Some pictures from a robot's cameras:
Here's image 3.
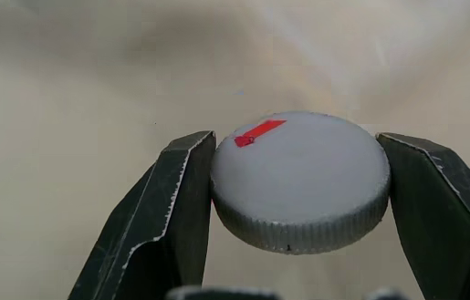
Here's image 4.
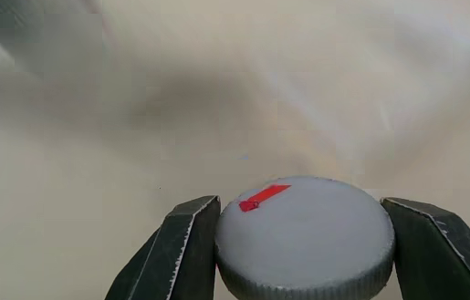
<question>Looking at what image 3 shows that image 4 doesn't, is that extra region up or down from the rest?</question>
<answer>down</answer>
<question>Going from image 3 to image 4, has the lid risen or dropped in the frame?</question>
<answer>dropped</answer>
